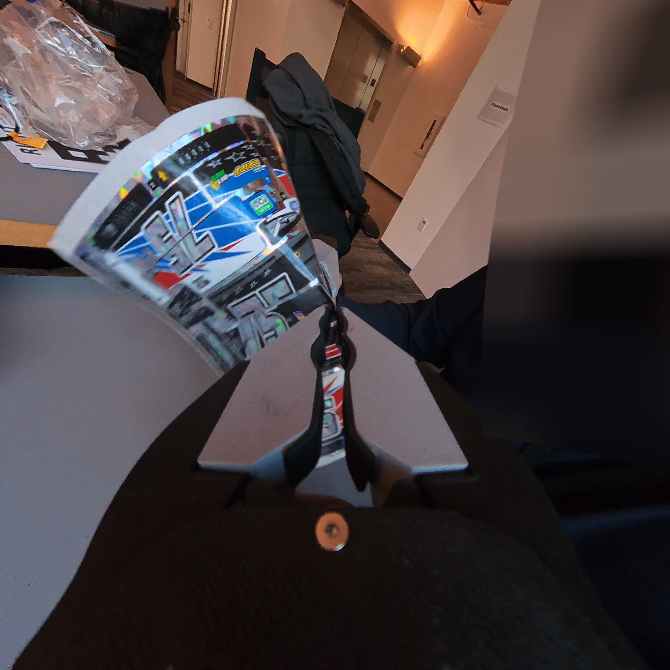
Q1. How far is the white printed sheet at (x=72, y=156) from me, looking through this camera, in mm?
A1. I'd estimate 434 millimetres.

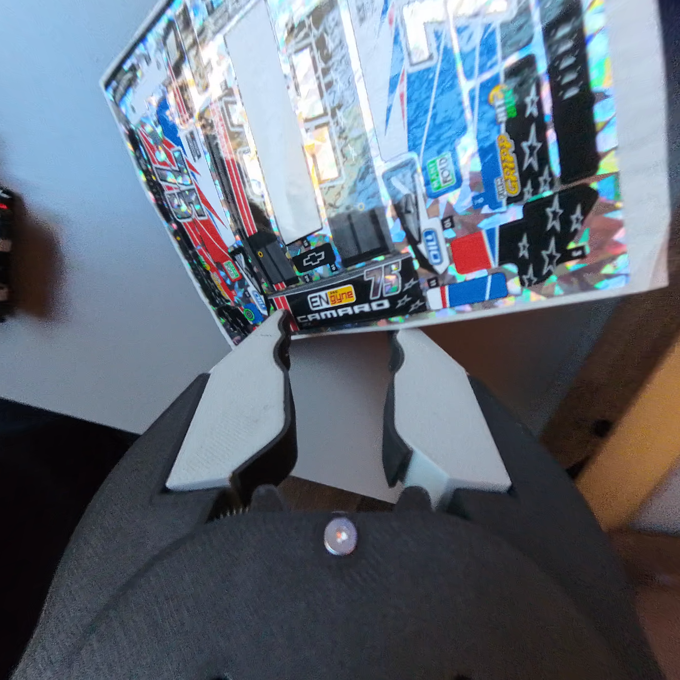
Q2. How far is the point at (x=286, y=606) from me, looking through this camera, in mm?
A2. I'd estimate 42 millimetres.

